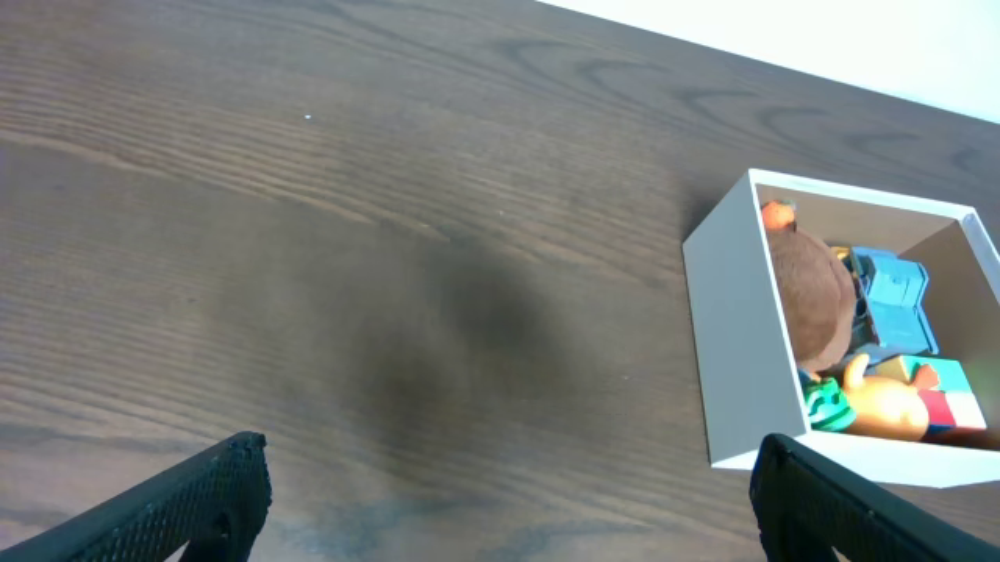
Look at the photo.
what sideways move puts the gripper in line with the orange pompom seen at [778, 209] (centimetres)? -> right by 20.1 cm
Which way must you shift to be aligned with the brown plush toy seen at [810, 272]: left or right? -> right
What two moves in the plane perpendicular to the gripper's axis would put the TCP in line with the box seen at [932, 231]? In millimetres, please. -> right by 332 mm and down by 64 mm
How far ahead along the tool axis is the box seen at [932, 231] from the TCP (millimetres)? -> 296 mm
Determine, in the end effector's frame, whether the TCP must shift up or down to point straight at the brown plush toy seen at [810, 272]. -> down
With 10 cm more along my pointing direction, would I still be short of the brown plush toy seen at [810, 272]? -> yep
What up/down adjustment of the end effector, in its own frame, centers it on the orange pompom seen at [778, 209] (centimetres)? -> down by 4.3 cm
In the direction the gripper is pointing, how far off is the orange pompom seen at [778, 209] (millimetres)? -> 284 mm
